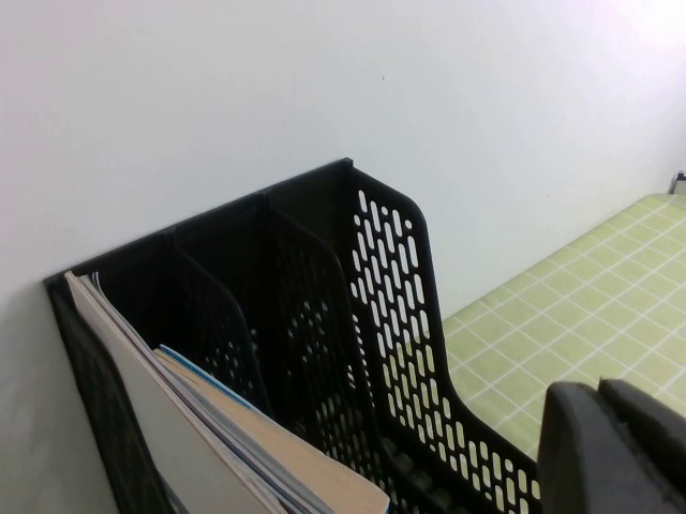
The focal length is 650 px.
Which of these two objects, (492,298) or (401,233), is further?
(492,298)

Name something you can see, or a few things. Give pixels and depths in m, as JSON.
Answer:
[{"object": "book holder", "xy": [398, 322], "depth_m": 0.537}]

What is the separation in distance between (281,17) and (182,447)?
0.27 m

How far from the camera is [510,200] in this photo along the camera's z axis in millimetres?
742

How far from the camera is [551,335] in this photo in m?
0.77

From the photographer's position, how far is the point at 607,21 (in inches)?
26.82

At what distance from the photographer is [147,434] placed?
0.37m

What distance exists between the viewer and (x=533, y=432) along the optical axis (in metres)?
0.65

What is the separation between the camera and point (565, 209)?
2.771 feet

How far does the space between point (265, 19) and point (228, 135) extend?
0.08m

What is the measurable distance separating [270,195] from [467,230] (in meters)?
0.30

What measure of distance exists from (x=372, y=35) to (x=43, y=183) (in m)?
0.25

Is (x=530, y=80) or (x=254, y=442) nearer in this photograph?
(x=254, y=442)

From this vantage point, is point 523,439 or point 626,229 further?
point 626,229

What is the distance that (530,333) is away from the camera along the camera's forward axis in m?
0.77

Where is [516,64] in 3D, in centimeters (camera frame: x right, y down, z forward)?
(16.0, -18.7, 61.6)

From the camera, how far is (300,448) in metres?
0.33

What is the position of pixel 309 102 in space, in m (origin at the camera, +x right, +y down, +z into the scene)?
(-0.026, -0.117, 0.473)
